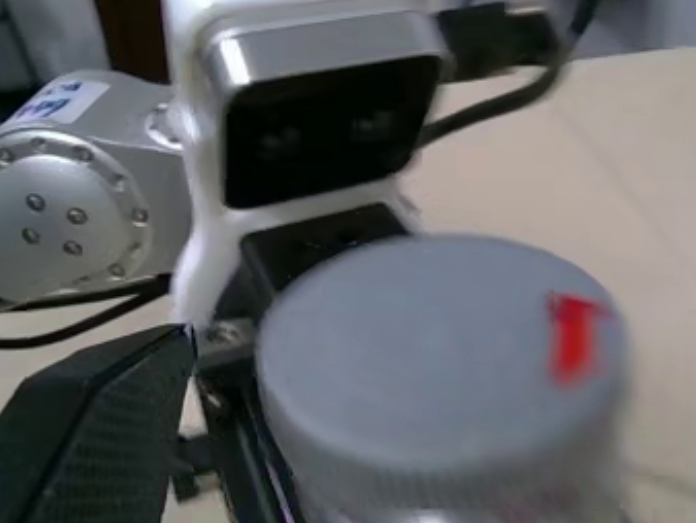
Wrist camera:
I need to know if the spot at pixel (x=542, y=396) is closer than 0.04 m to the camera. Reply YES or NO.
NO
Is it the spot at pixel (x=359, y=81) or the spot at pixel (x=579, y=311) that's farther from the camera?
the spot at pixel (x=359, y=81)
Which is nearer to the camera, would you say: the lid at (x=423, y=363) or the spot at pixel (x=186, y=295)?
the lid at (x=423, y=363)
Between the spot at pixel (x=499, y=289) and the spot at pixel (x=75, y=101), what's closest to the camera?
the spot at pixel (x=499, y=289)
